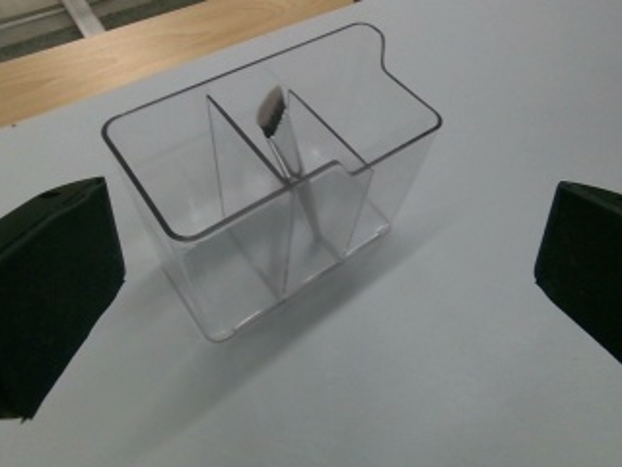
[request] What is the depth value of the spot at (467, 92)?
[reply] 0.333 meters
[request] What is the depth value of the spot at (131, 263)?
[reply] 0.228 meters
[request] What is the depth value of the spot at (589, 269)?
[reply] 0.078 meters
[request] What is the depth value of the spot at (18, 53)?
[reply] 1.259 meters
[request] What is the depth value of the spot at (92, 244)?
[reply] 0.078 meters
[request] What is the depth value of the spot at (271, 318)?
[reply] 0.219 meters
